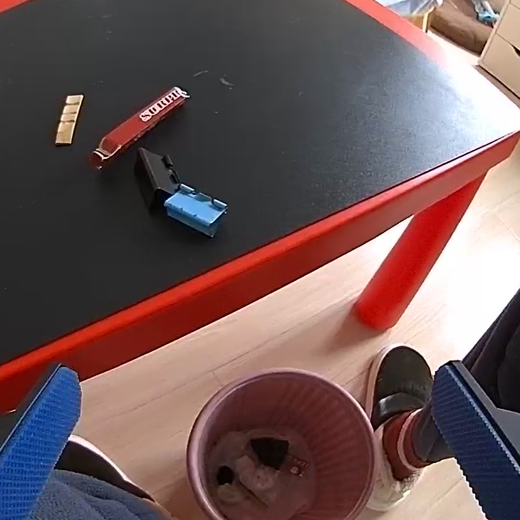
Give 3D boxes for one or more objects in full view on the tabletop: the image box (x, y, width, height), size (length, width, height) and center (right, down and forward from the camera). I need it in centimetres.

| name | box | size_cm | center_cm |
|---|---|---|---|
| blue and black clip | [135, 147, 93, 89] | [7.3, 3.2, 1.7] | [-5.1, -3.9, 26.0] |

